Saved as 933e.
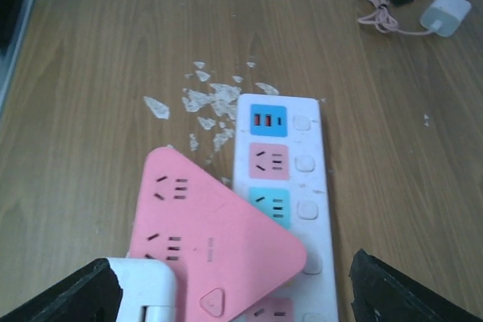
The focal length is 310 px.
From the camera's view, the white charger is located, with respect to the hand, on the right.
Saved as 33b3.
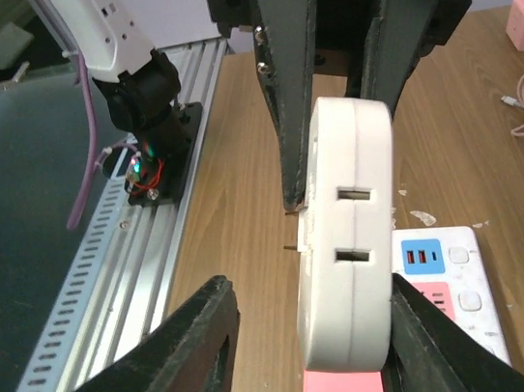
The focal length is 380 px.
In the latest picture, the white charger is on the right.
